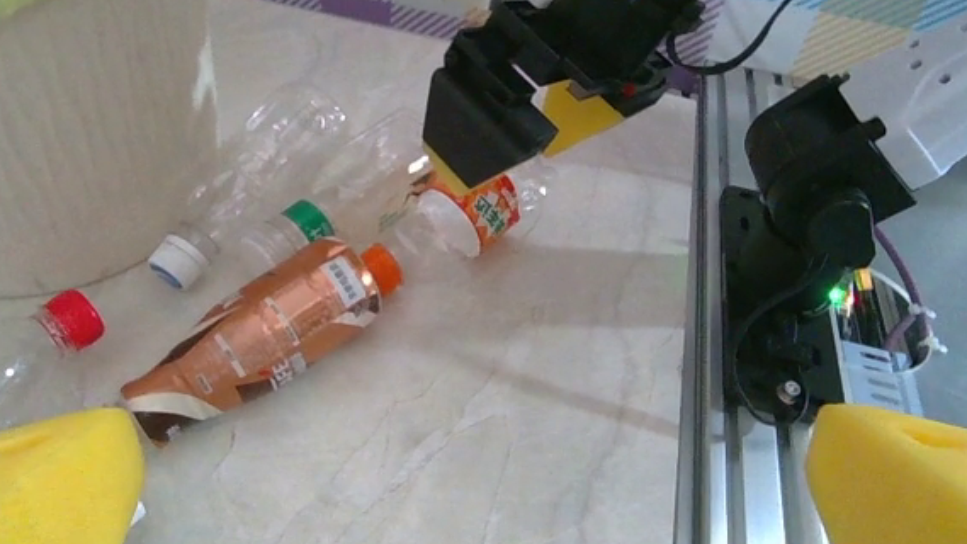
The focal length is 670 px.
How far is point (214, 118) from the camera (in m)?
0.456
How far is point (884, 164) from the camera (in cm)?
34.7
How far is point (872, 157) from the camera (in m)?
0.347
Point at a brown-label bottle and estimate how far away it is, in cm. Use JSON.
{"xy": [320, 298], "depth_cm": 35.7}
